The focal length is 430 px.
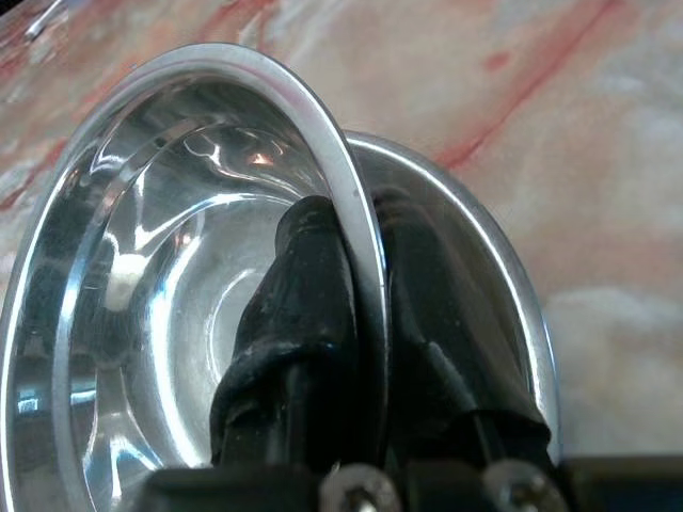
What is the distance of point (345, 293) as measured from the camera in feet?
0.193

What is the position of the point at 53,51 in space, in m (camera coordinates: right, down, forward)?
(-0.322, -0.223, 0.482)

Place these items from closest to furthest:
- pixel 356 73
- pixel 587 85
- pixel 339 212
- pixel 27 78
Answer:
pixel 339 212
pixel 587 85
pixel 356 73
pixel 27 78

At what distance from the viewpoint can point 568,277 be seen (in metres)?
0.129

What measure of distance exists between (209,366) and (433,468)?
0.096 metres

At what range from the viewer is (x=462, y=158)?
0.548 feet

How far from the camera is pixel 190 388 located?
0.461 feet

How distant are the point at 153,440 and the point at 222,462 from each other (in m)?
0.091

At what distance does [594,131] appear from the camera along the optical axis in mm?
145

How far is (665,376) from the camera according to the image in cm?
10.8

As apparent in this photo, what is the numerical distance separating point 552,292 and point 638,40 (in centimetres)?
10.4

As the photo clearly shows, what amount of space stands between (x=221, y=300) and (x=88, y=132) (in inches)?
2.48

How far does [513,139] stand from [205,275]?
12.2cm

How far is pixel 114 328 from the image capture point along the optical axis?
0.150 m

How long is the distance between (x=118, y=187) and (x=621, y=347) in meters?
0.157

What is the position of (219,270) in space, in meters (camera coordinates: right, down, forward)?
(-0.040, 0.006, 0.141)

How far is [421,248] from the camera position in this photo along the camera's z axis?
0.064m

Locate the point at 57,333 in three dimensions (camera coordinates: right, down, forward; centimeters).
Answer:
(-9.8, 2.8, 14.8)

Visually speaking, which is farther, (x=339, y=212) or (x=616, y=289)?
(x=616, y=289)

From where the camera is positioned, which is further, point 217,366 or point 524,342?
point 217,366

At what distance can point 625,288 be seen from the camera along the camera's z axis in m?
0.121

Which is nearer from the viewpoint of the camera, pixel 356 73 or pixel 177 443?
pixel 177 443

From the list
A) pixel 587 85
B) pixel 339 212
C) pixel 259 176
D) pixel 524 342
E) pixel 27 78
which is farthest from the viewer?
pixel 27 78
